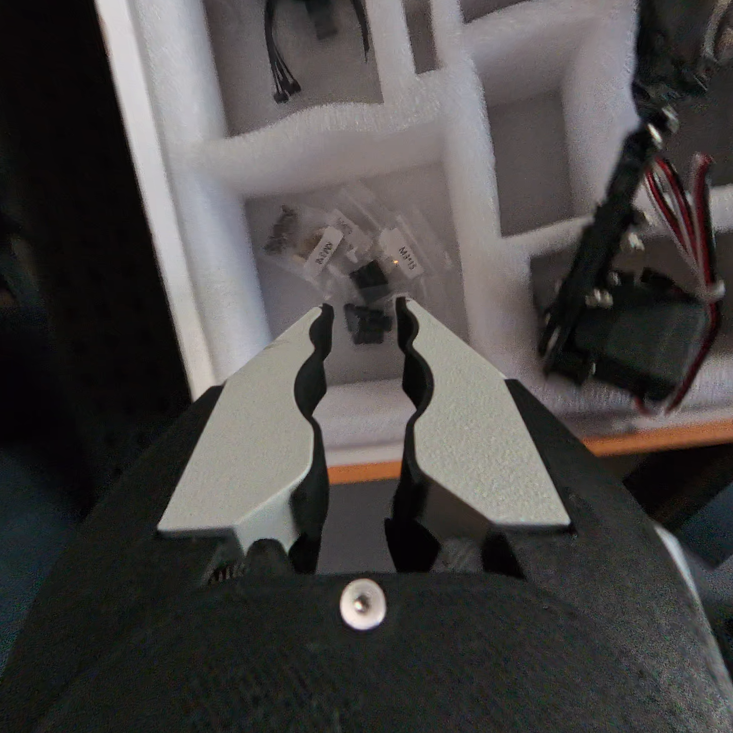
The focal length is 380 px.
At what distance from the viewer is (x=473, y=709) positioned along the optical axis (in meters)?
0.045

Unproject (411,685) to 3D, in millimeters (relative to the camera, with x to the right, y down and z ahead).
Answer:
(5, 36, 46)

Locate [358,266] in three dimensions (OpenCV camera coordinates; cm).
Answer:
(-0.5, -6.1, 22.0)

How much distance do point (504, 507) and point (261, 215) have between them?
0.212m

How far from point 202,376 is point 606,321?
175 mm

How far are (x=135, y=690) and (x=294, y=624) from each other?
0.060 feet

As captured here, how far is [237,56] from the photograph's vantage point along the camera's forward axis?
20.3 cm

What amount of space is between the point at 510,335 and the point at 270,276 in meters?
0.144

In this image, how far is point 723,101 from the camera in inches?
6.60

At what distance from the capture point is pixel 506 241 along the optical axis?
0.156 metres

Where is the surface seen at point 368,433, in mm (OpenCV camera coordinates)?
(1, 30, 181)

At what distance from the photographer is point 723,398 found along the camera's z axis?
0.154 metres

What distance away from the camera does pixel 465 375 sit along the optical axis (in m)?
0.098

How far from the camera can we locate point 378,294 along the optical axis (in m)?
0.222

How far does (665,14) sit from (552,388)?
16.0 cm

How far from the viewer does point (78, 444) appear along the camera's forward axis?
0.282 m

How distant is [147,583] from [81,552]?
0.013 m

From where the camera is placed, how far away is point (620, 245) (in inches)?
4.78
